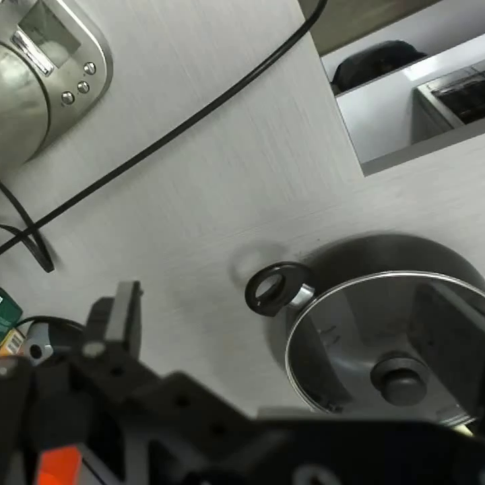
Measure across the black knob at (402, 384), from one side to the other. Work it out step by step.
Real size ≈ 4.3 cm
Opposite edges: (402, 368), (402, 405)
Size in the image = 405 - 368 = 37 px
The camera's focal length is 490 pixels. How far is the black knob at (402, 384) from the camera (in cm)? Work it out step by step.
Depth = focal length * real size / size in the image = 490 * 4.3 / 37 = 56.9 cm
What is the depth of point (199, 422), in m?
0.087
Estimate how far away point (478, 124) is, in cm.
56.0
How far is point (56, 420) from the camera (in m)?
0.111
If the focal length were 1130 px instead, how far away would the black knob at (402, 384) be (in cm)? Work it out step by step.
Depth = focal length * real size / size in the image = 1130 * 4.3 / 37 = 131.3 cm
